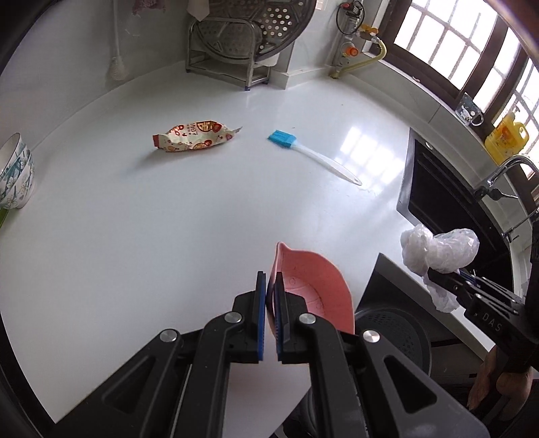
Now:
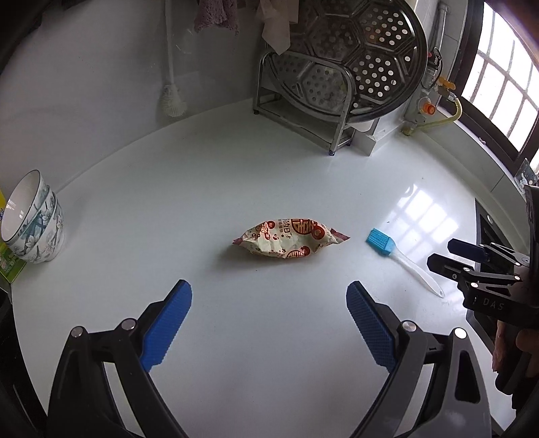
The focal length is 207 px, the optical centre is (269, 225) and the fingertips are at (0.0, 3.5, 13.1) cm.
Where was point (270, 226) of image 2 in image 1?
[181, 128]
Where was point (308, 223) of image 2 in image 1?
[209, 123]
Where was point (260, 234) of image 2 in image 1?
[171, 131]
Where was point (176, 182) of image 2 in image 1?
[119, 123]
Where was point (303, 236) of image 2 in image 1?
[206, 133]
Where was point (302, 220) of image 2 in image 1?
[205, 122]
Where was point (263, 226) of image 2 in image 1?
[175, 128]
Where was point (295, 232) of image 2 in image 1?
[200, 131]
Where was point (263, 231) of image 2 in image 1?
[174, 130]
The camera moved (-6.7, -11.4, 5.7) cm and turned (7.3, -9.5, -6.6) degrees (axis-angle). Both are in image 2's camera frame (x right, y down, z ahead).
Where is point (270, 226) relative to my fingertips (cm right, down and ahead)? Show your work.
In image 1: (181, 128)
Lens distortion: too large to triangulate
Estimated depth ≈ 22.0 cm
Right of the camera = (x − centre x) × depth / focal length = (270 − 269) × 22.0 / 207 = 0.1 cm
Down from the camera = (y − centre y) × depth / focal length = (226 − 225) × 22.0 / 207 = 0.1 cm
From the fingertips = (right, down, depth) − fingertips = (0.1, 0.1, 22.0) − (0.0, 3.5, 13.1) = (0.1, -3.4, 8.9) cm
Between the fingers? no
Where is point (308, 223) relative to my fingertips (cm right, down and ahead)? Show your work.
In image 1: (209, 123)
Lens distortion: too large to triangulate
Estimated depth ≈ 22.8 cm
Right of the camera = (x − centre x) × depth / focal length = (308 − 269) × 22.8 / 207 = 4.3 cm
Down from the camera = (y − centre y) × depth / focal length = (223 − 225) × 22.8 / 207 = -0.2 cm
From the fingertips = (right, down, depth) − fingertips = (4.3, -0.2, 22.8) − (0.0, 3.5, 13.1) = (4.3, -3.7, 9.7) cm
Between the fingers? no
